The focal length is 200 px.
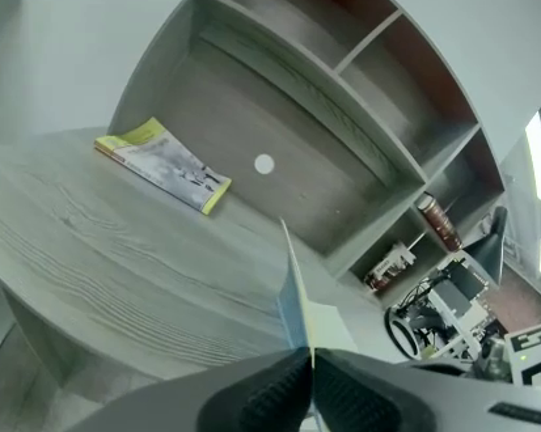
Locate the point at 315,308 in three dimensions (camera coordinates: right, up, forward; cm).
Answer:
(7.5, -16.2, 31.6)

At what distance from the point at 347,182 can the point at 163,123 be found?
19.63 inches

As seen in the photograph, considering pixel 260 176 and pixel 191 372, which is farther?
pixel 260 176

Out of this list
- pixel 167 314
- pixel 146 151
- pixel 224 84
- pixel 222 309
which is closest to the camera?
pixel 167 314

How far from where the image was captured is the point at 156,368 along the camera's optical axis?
127 millimetres

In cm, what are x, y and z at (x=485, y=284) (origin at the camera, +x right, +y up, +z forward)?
(246.4, -70.4, 136.2)

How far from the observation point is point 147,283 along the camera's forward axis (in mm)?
192

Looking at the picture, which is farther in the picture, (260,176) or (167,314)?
(260,176)

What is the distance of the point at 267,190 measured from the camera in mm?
539

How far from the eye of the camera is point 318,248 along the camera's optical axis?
0.593m

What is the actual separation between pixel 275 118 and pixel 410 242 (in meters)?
0.584

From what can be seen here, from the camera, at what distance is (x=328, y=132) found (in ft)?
1.540

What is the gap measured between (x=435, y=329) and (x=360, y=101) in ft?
10.824

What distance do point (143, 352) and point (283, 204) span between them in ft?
1.527

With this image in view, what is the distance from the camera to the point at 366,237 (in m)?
0.450

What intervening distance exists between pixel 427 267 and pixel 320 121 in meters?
0.522

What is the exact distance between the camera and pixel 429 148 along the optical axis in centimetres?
41.6

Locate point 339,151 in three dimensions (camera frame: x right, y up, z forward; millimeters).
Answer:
(171, 171, 484)

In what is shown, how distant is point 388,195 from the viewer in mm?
466

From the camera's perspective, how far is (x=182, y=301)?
0.198m

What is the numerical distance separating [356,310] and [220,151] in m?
0.519

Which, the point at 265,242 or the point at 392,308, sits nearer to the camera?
the point at 265,242

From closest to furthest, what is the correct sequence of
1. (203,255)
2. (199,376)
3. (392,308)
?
1. (199,376)
2. (203,255)
3. (392,308)
